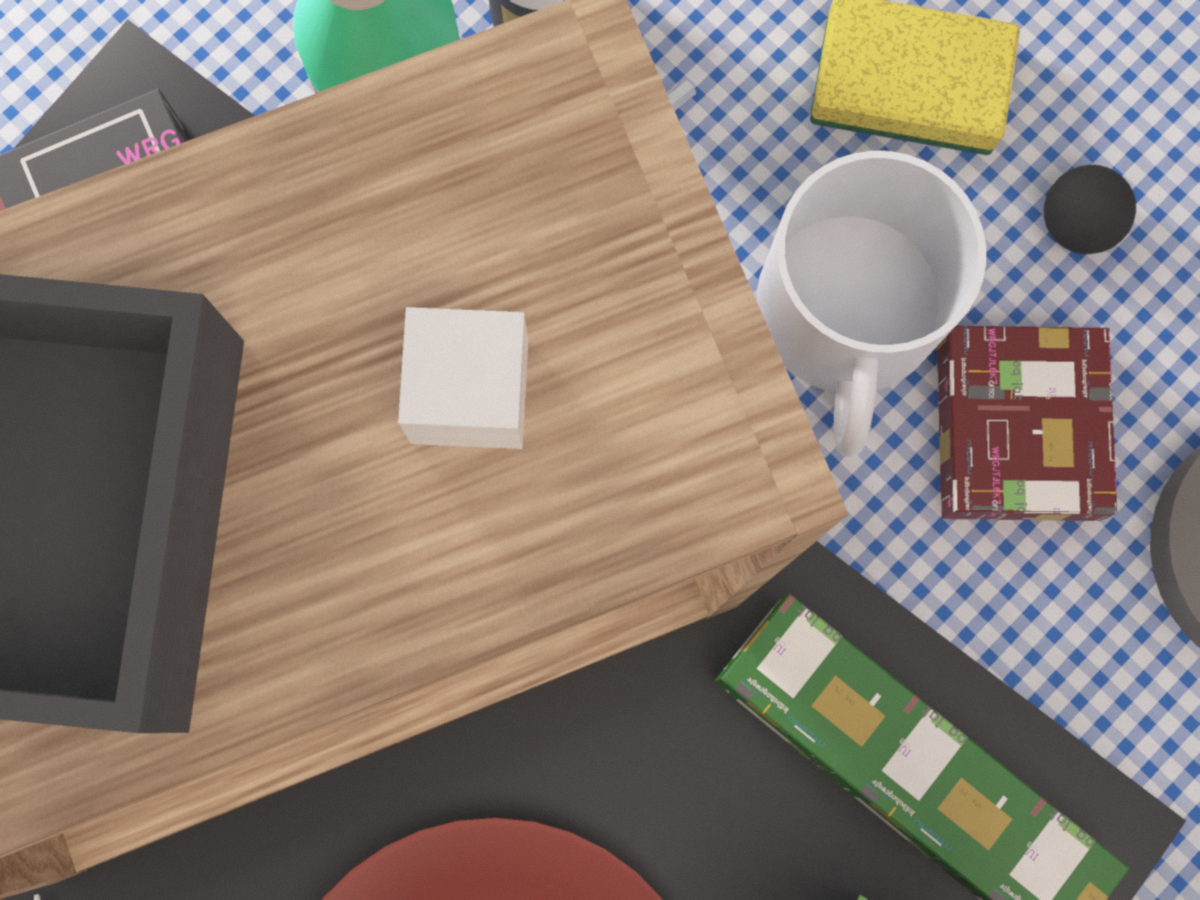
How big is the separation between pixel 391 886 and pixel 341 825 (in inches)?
1.47

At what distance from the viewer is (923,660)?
0.696 metres

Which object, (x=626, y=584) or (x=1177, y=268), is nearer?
(x=626, y=584)

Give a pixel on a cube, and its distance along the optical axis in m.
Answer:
[464, 378], 0.375 m

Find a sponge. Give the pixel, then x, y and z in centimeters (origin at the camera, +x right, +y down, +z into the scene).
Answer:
[915,74], at (14.2, -16.9, 71.9)

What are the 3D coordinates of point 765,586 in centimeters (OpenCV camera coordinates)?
(7.3, 6.0, 70.1)

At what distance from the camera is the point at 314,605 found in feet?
1.290

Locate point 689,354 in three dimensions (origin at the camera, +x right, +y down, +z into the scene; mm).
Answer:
(23, -24, 405)

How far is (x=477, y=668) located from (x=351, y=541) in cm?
29.3

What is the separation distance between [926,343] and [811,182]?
8.1 cm

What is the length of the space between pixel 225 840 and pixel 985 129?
45.6 centimetres

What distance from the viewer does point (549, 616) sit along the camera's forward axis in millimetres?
393

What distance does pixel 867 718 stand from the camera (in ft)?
2.140

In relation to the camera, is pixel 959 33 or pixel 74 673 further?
pixel 959 33

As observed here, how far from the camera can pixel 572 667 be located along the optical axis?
0.681 meters

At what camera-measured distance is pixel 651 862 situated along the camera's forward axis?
68.1 centimetres

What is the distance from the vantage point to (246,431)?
0.401m

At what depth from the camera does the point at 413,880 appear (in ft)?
2.181

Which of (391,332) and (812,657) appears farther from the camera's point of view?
(812,657)
